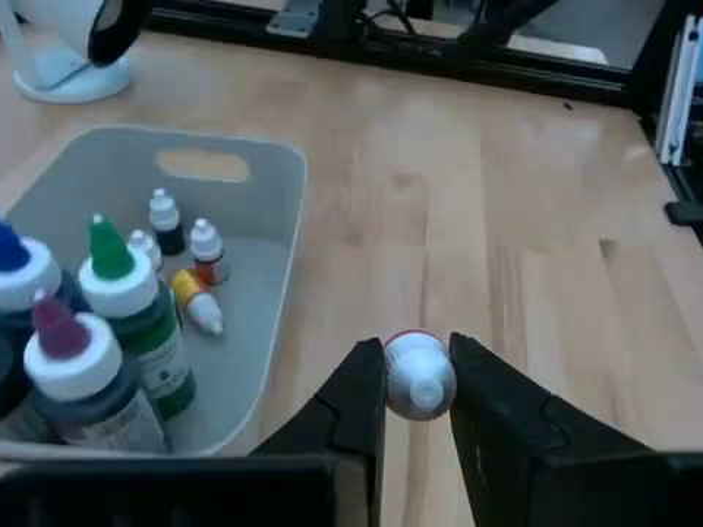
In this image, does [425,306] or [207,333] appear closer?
[207,333]

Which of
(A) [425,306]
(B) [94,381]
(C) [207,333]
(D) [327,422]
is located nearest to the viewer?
(D) [327,422]

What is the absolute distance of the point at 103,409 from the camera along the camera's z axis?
0.174 meters

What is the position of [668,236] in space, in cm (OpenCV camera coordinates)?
(28.2, -2.4, 40.9)

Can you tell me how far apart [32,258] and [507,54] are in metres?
0.594

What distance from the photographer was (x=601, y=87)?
1.899 feet

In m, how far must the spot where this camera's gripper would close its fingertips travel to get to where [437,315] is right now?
0.217

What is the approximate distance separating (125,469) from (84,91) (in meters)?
0.522

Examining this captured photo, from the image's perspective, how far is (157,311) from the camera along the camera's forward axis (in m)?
0.207

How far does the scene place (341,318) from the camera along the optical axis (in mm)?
312

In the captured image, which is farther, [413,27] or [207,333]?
[413,27]

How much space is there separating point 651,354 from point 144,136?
360 mm

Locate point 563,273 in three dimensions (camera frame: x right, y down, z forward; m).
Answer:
(0.165, 0.007, 0.363)

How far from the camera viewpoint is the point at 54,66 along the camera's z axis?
47.0 cm

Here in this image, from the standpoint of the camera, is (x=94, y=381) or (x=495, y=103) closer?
(x=94, y=381)

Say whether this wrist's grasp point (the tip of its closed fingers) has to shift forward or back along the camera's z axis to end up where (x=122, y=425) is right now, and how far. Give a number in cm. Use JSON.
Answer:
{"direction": "forward", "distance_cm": 7.6}

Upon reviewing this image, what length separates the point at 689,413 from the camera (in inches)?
11.16

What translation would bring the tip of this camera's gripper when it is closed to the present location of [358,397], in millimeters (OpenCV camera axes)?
(-13, 1, -35)

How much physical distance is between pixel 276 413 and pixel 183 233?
0.509 ft

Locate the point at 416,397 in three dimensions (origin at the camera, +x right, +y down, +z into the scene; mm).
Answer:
(12, 25, 88)

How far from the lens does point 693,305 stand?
0.352 metres

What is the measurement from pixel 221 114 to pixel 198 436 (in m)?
0.335

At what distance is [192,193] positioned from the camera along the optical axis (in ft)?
1.080

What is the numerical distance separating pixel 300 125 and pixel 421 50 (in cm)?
21.1

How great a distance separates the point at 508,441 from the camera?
6.5 centimetres

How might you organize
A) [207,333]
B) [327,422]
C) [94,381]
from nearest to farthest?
[327,422] → [94,381] → [207,333]

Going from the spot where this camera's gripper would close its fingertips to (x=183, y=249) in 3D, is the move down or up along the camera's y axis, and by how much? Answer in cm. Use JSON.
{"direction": "up", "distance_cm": 3.0}
